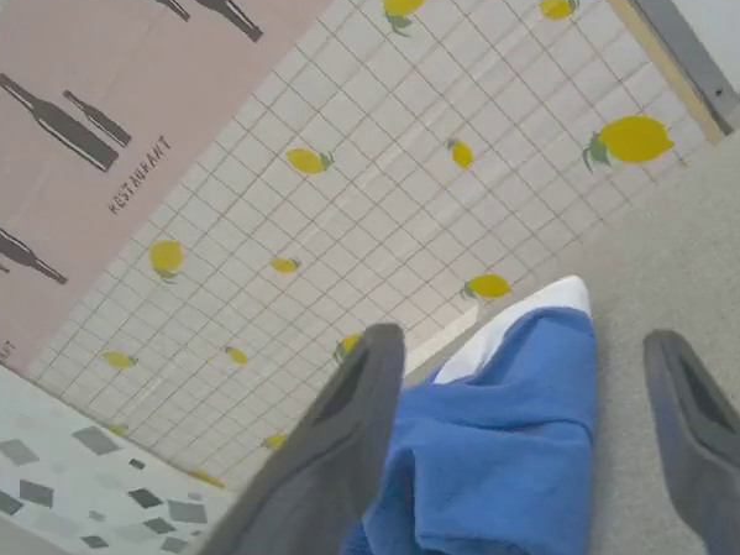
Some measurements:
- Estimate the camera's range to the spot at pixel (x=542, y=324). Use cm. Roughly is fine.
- Around 29 centimetres
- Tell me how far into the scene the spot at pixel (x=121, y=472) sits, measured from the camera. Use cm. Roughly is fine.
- Around 149 centimetres
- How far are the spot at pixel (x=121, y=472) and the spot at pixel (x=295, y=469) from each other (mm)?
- Around 1557 millimetres
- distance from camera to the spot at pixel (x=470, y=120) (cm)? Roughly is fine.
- Around 86 centimetres
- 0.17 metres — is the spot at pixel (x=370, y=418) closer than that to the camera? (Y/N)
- Y
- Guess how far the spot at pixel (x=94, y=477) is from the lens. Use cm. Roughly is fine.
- Around 151 centimetres
